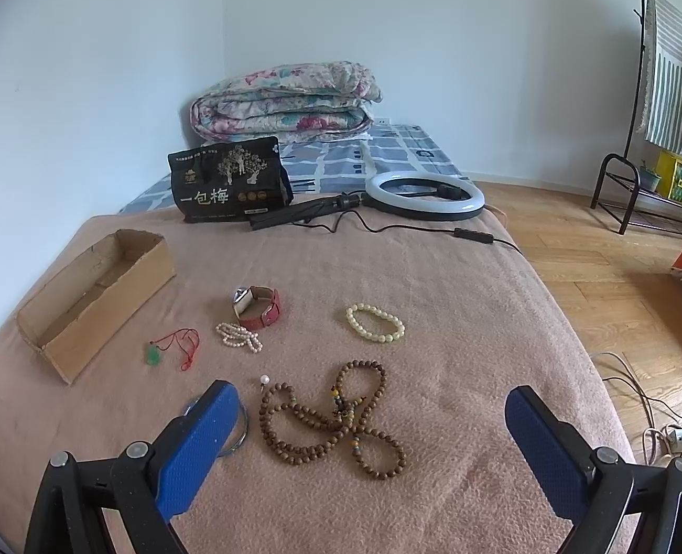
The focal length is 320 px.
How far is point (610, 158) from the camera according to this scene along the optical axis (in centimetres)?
121.6

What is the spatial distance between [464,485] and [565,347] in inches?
8.46

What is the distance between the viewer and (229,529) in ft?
0.594

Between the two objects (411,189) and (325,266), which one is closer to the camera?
(325,266)

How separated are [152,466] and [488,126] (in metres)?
1.880

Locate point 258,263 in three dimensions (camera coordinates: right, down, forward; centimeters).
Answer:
(-12.4, -2.1, 47.4)

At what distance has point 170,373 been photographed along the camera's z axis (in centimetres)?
30.7

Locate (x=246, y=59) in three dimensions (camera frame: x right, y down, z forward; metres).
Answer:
(-0.517, -1.129, 1.353)

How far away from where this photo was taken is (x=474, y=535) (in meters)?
0.167

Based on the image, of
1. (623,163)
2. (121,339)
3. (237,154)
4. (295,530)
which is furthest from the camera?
(623,163)

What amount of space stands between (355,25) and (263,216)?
4.427 feet

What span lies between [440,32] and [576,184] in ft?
4.095

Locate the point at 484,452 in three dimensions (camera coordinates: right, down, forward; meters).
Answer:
(0.118, 0.148, 0.222)

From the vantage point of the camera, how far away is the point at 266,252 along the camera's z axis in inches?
19.62

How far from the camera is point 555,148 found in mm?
1492

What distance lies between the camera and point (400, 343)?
0.333 m

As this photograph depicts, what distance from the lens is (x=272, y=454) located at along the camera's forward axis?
0.781ft

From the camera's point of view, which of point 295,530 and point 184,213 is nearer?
point 295,530

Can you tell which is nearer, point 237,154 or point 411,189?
point 237,154

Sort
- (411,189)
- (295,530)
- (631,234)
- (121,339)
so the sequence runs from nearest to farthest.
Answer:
(295,530) < (121,339) < (411,189) < (631,234)

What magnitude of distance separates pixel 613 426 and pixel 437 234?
40.0cm

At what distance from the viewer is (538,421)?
75 millimetres

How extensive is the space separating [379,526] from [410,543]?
0.089 ft
